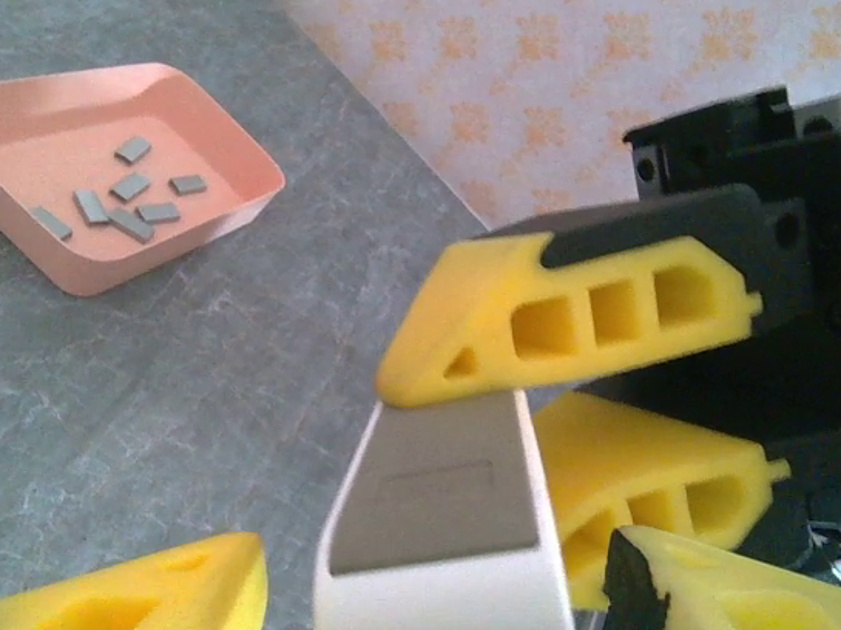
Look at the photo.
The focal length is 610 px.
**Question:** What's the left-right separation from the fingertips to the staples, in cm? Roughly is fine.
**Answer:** 21 left

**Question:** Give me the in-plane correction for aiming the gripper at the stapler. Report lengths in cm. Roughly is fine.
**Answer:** 0 right, 2 up

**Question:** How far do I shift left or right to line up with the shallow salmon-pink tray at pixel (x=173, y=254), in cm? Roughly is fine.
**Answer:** 17 left

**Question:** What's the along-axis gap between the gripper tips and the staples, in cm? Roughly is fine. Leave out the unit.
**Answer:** 34

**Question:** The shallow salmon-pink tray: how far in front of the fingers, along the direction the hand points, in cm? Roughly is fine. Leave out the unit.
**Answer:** 31

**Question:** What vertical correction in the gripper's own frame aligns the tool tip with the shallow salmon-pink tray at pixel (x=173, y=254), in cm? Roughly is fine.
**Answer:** 5 down

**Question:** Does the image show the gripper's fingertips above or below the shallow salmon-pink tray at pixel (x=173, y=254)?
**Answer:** below

